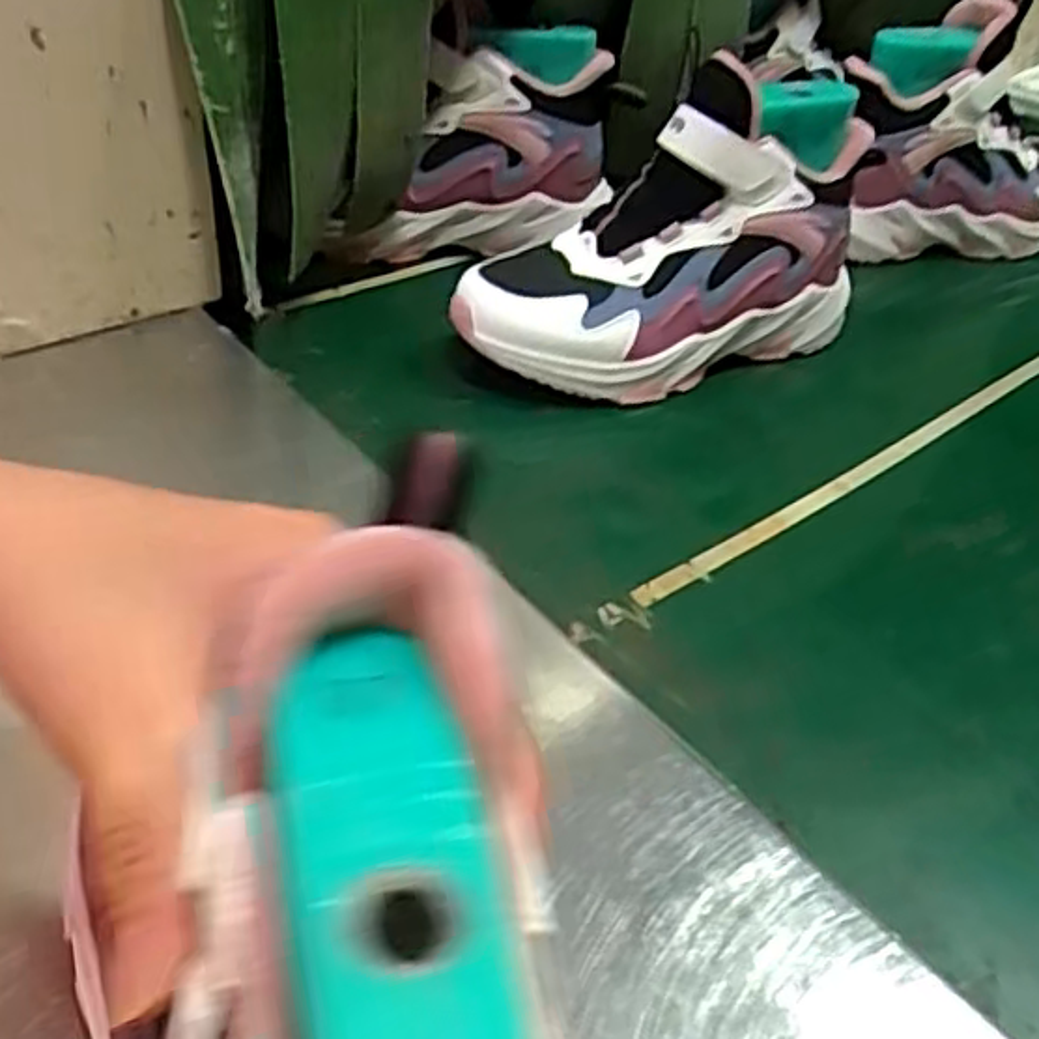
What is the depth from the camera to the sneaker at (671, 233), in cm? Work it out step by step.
Edges: (551, 390), (861, 121)
True span parallel to the image plane ≈ 23.0 cm
Span in the image = √((861 - 551)² + (390 - 121)²) = 410 px
Focal length ≈ 1080 px
Depth = focal length · true span / span in the image = 1080 · 23.0 / 410 = 60.6 cm
